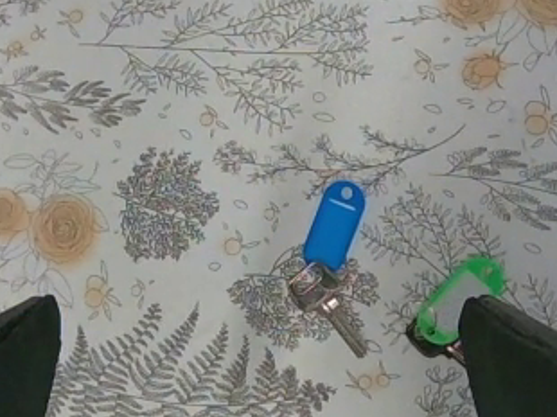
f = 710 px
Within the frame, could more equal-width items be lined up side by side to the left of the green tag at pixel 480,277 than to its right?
yes
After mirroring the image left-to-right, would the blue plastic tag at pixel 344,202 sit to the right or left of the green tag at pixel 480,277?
right
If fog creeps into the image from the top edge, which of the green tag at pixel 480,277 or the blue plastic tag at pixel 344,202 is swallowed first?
the blue plastic tag
